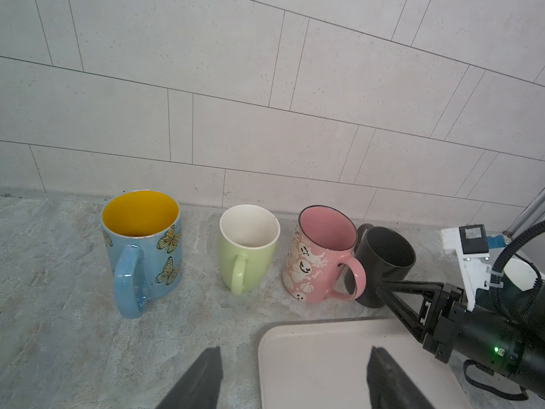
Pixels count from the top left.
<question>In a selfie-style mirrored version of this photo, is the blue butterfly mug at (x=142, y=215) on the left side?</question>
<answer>no</answer>
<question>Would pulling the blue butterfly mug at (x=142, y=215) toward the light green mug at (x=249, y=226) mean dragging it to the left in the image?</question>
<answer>no</answer>
